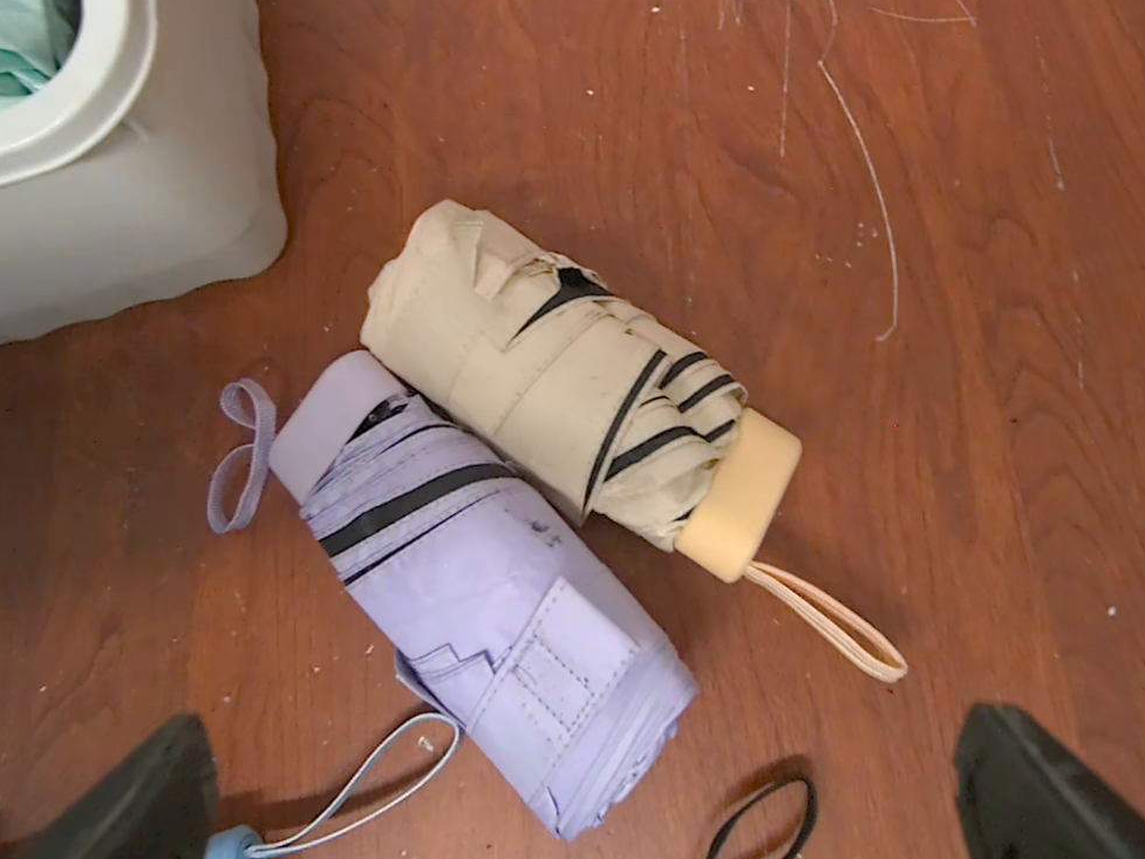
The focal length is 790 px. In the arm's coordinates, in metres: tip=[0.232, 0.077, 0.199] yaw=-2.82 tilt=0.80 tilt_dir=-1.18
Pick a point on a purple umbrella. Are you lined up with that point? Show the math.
Purple umbrella: at (497, 594)
Going straight down, the gripper lands at: (645, 673)
Gap right in the image ≈ -0.046 m
Gap up in the image ≈ 0.020 m
Image right, in the arm's axes = (cos(yaw), sin(yaw)) = (cos(-2.82), sin(-2.82)) = (-0.949, -0.316)
Image up, in the arm's axes = (-sin(yaw), cos(yaw)) = (0.316, -0.949)
Move = gap right × image right + gap up × image up = -0.046 × (-0.949, -0.316) + 0.020 × (0.316, -0.949) = (0.050, -0.004) m
Goal = tip + move = (0.232, 0.077) + (0.050, -0.004) = (0.282, 0.073) m
Length of the move = √(0.050² + (-0.004)²) = 0.050 m
Lined up (within 0.02 m)? 0.050 ≥ 0.02, so no
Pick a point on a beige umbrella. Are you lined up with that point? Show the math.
Beige umbrella: at (558, 374)
Going straight down, the gripper lands at: (645, 673)
Gap right in the image ≈ -0.029 m
Gap up in the image ≈ 0.084 m
Image right, in the arm's axes = (cos(yaw), sin(yaw)) = (cos(-2.82), sin(-2.82)) = (-0.949, -0.316)
Image up, in the arm's axes = (-sin(yaw), cos(yaw)) = (0.316, -0.949)
Move = gap right × image right + gap up × image up = -0.029 × (-0.949, -0.316) + 0.084 × (0.316, -0.949) = (0.054, -0.071) m
Goal = tip + move = (0.232, 0.077) + (0.054, -0.071) = (0.286, 0.006) m
Length of the move = √(0.054² + (-0.071)²) = 0.089 m
Lined up (within 0.02 m)? 0.089 ≥ 0.02, so no
